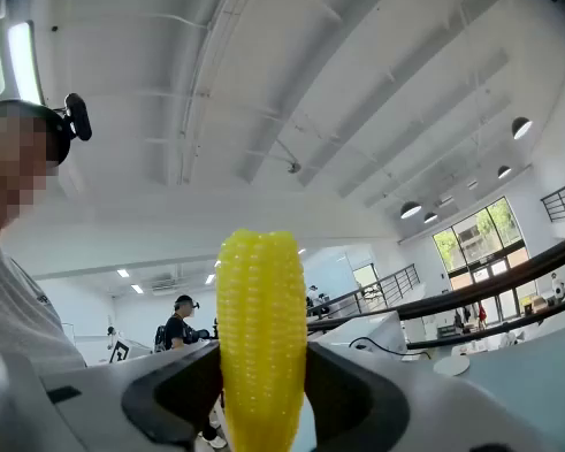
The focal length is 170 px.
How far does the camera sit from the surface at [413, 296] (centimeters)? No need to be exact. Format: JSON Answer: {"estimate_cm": 493}
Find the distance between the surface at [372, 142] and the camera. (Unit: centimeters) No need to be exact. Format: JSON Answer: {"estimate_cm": 349}
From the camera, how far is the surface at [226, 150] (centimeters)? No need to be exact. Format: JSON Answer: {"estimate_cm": 255}
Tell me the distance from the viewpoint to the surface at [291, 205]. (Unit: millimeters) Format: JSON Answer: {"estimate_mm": 3669}
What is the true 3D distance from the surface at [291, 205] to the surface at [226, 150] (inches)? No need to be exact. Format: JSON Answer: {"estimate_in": 67}
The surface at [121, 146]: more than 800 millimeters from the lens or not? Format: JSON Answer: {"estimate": true}
